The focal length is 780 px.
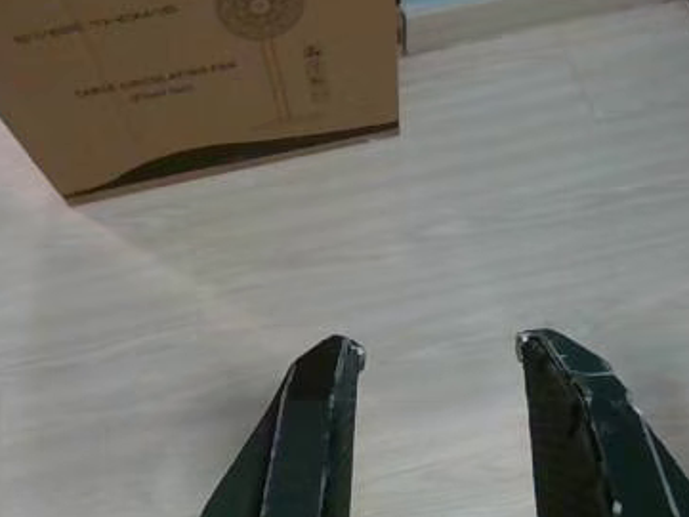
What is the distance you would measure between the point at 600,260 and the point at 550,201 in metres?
0.094

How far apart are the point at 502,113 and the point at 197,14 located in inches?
16.74

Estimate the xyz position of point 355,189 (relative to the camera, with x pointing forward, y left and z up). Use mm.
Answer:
(960, -15, 82)

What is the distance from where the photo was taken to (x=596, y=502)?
0.240 feet

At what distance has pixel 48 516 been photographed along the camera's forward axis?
0.814 meters

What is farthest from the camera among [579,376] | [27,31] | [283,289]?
[283,289]

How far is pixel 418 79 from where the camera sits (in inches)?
40.83

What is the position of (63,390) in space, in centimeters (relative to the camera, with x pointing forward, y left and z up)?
(87.3, 30.3, -14.4)

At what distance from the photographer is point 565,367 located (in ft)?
0.295

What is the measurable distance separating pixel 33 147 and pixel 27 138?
0.051 ft

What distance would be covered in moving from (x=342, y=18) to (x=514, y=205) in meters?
0.304

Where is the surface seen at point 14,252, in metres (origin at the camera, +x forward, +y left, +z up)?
(0.954, 0.387, 0.006)

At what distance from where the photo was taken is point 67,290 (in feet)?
3.035

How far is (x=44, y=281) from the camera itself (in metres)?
0.933

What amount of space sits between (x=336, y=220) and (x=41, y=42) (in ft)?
1.206

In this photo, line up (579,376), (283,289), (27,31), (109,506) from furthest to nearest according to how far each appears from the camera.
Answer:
(283,289), (109,506), (27,31), (579,376)

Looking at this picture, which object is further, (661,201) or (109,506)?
(661,201)

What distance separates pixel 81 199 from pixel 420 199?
1.322 feet

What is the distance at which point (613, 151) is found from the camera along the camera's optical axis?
37.86 inches

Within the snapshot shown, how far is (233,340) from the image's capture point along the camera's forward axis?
879mm

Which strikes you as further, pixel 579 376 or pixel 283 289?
pixel 283 289

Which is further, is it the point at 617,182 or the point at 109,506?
the point at 617,182

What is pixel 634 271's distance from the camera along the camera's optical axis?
88.3 centimetres
